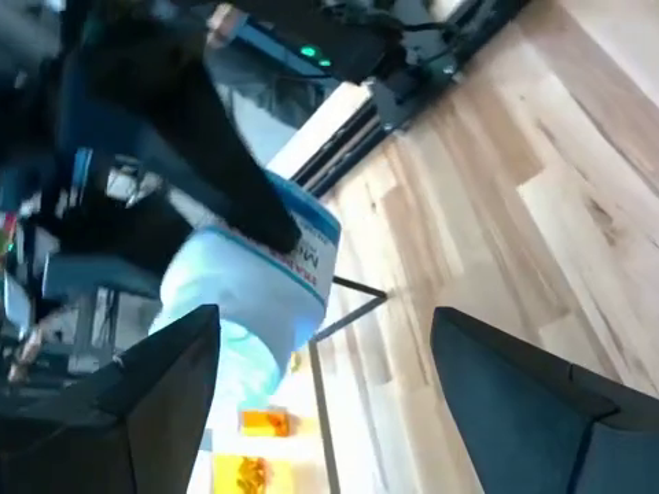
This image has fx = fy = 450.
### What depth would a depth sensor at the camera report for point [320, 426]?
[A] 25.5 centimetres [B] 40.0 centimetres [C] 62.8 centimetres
B

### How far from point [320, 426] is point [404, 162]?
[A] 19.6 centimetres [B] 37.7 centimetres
B

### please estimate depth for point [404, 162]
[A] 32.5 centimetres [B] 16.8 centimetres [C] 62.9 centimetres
C

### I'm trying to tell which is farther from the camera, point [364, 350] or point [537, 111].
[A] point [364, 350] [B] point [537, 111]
A

